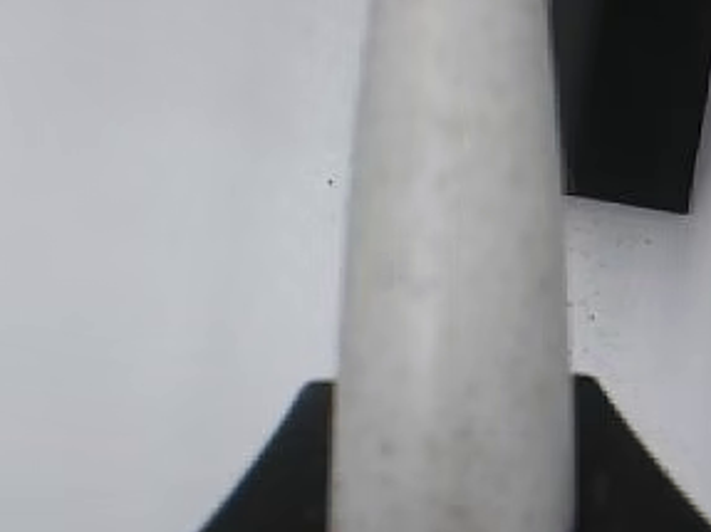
<question>Tell me how far into the scene the spot at (23, 189) sits, measured from the camera. Tell me briefly.</question>
<answer>Looks like 362 millimeters.</answer>
<question>What's the distance to the spot at (628, 402) from the camera position? Tell me briefly.</question>
<answer>Depth: 315 millimeters.</answer>
<question>Roughly how far is the spot at (462, 221) from the spot at (107, 75) in the actual scene? Tell me briefly.</question>
<answer>roughly 282 millimeters</answer>
<question>How far away does the spot at (462, 221) sit from the point where this was shot? Tell me briefly.</question>
<answer>Its depth is about 95 millimeters.</answer>
<question>Is the camera more than 100 millimeters away from the spot at (300, 191)?</question>
<answer>Yes</answer>
